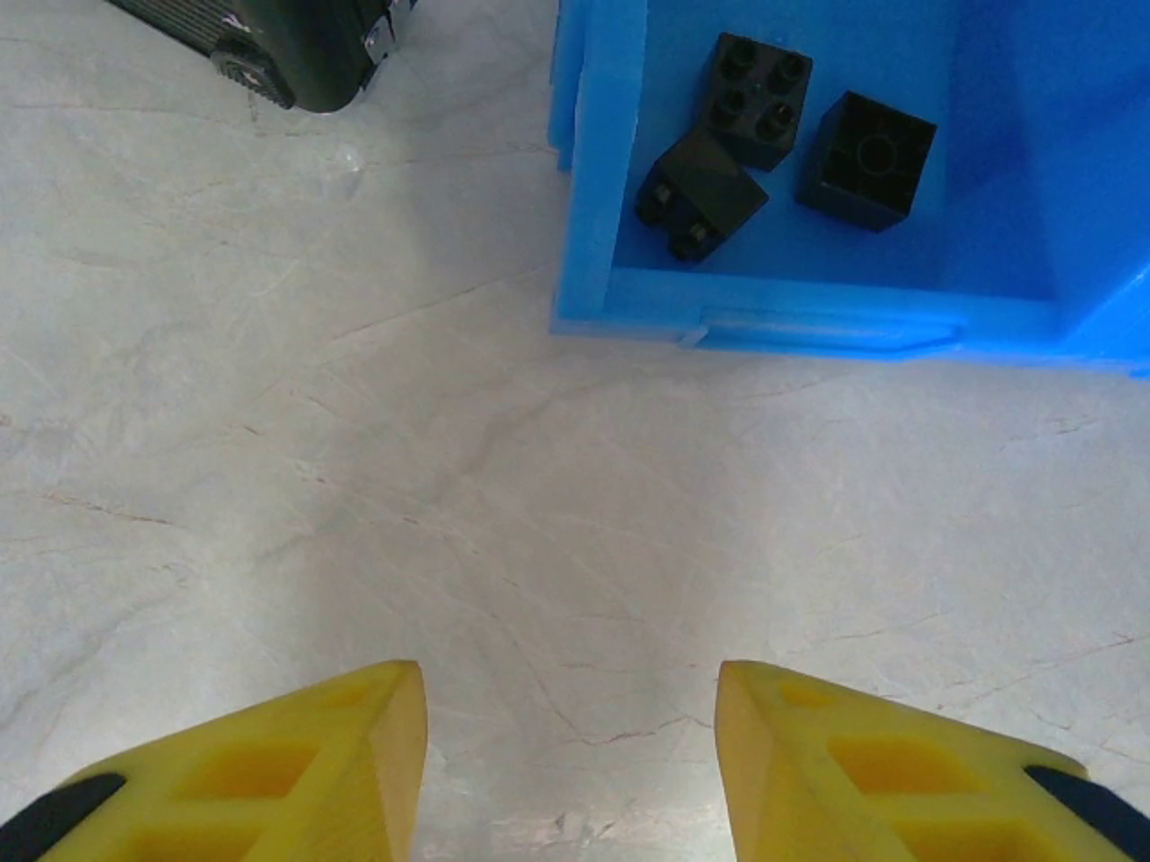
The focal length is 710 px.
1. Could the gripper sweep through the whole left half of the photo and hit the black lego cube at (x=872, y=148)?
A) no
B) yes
A
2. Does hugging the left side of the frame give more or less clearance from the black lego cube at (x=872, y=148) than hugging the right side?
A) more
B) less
A
